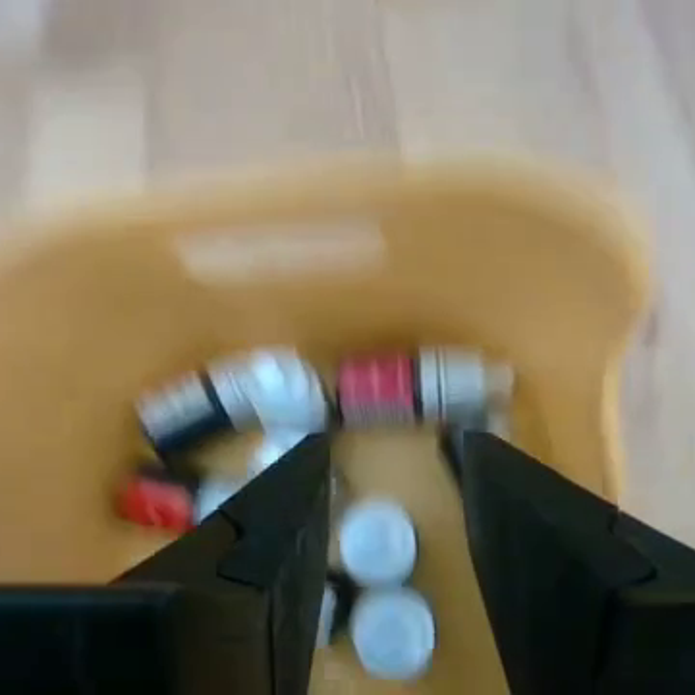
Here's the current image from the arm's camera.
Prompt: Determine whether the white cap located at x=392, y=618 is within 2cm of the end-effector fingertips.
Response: nope

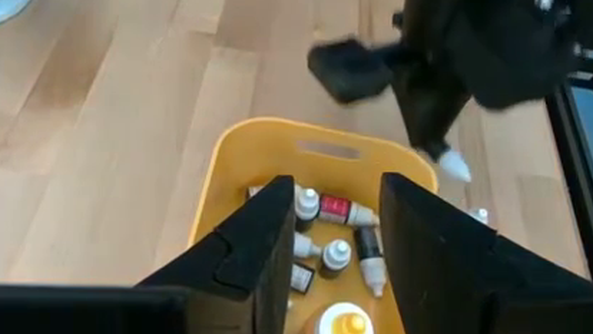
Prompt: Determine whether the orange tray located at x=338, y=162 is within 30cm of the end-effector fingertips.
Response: yep

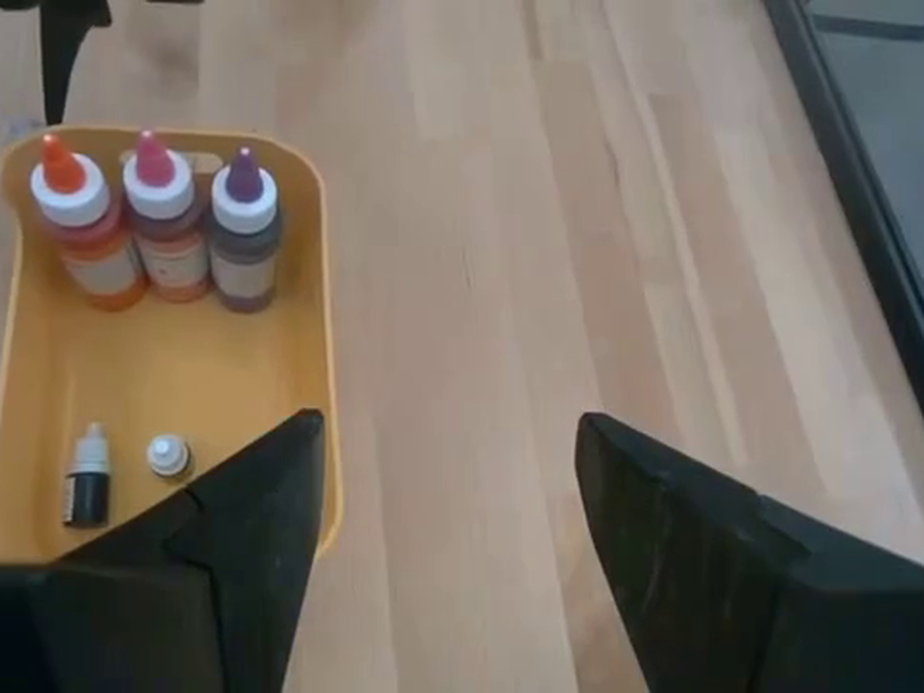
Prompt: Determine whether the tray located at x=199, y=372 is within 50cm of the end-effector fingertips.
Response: yep

